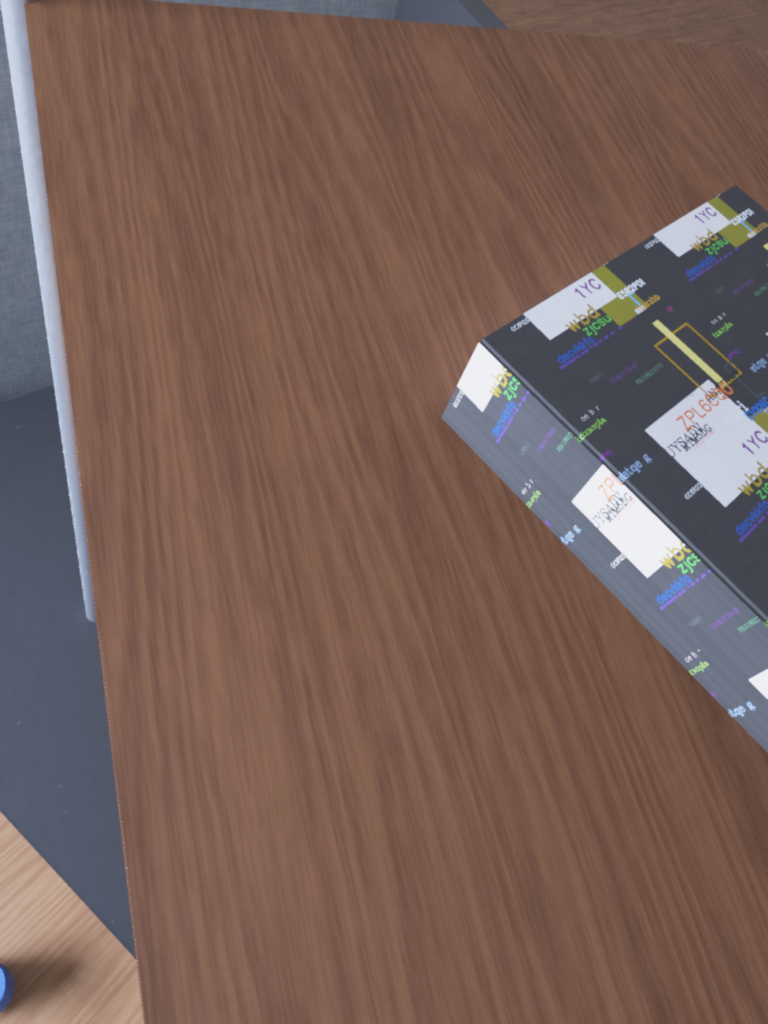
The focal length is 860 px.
What is the distance between the camera and the spot at pixel [122, 323]? Reply in plain English.

I'd estimate 0.221 m.

What is the distance between the camera and the spot at pixel [81, 564]? Reply in plain English.

I'd estimate 0.618 m.

What is the distance between the camera and the spot at pixel [293, 14]? Reply in plain English.

I'd estimate 0.305 m.

What is the distance between the camera and the spot at pixel [69, 558]? Reply in plain English.

I'd estimate 0.727 m.

